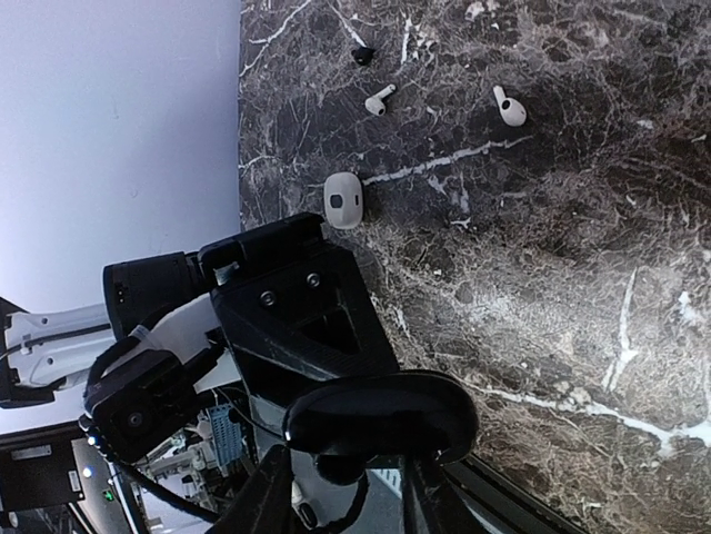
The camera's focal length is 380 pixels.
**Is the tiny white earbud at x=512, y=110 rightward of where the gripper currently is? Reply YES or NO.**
YES.

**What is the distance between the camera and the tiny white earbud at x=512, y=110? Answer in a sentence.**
From the viewpoint of this photo, the tiny white earbud at x=512, y=110 is 7.6 inches away.

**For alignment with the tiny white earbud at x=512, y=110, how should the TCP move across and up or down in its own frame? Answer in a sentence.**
Aligning the claw with the tiny white earbud at x=512, y=110 in gripper coordinates takes 3.8 inches to the right and 3.4 inches up.

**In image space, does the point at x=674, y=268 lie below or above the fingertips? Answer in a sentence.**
In the picture, the point at x=674, y=268 is above the fingertips.

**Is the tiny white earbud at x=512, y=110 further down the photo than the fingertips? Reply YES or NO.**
NO.

